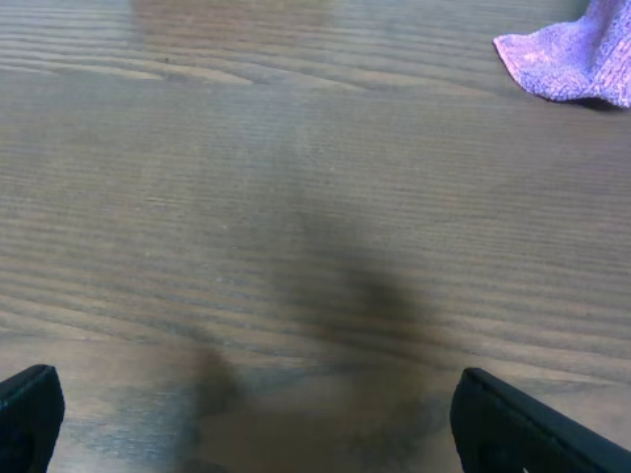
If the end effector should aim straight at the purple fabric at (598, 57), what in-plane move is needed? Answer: 21.3 centimetres right; 5.7 centimetres up
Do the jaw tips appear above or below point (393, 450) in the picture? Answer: above
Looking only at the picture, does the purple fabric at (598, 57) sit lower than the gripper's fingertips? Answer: no
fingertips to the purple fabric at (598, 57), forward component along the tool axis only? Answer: 21.2 centimetres
